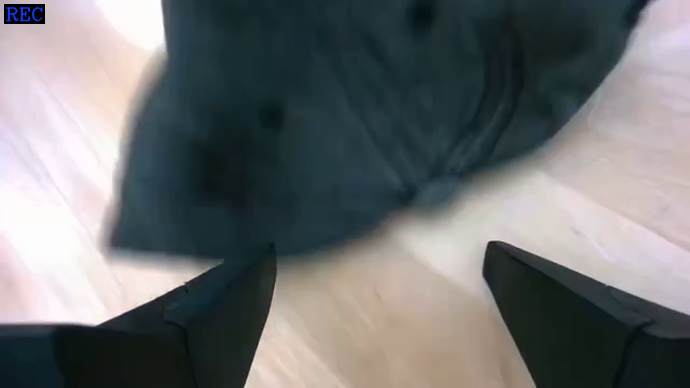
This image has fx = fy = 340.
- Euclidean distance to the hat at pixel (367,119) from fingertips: 50 millimetres
